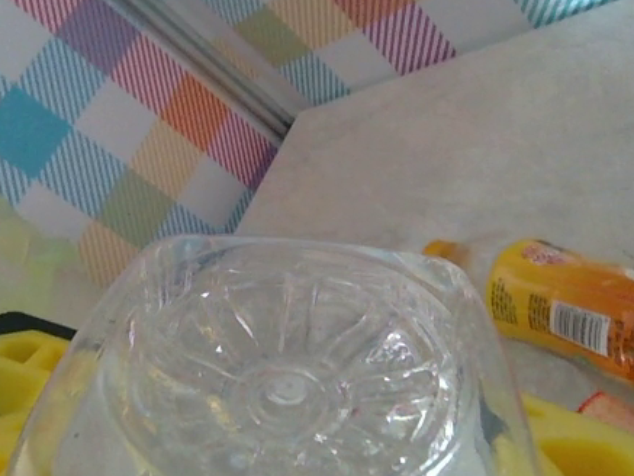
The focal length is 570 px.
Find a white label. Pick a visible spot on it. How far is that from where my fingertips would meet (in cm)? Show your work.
Where the fingertips would meet: at (267, 418), depth ≈ 9.3 cm
White label: at (573, 324), depth ≈ 28.6 cm
Ahead = object depth - fingertip depth = 28.6 - 9.3 = 19.3 cm
Right of the fingertips ≈ 15.8 cm
Down from the fingertips ≈ 2.6 cm
Straight-line distance = sqrt(ahead^2 + right^2 + down^2) = sqrt(19.3^2 + 15.8^2 + 2.6^2) = 25.1 cm
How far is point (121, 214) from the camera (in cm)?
77.4
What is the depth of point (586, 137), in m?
0.42
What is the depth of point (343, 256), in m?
0.08
